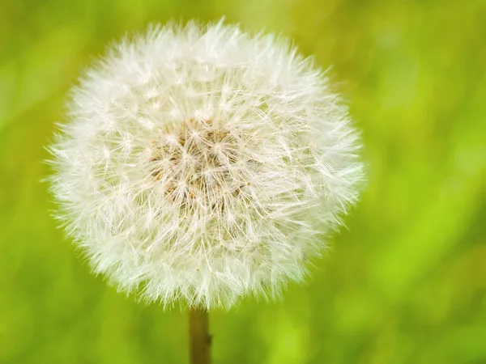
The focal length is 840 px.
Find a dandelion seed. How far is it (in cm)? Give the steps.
Pixel: (202, 166)
Edges: (52, 180), (358, 146)
Size in pixels = √((358 − 52)² + (180 − 146)²) = 308 px
Physical size ≈ 4.6 cm
Distance = focal length × physical size ÷ size in pixels = 840 × 4.6 ÷ 308 = 12.5 cm
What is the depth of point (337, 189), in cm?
12.5
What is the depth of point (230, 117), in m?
0.127
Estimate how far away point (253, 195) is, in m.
0.121
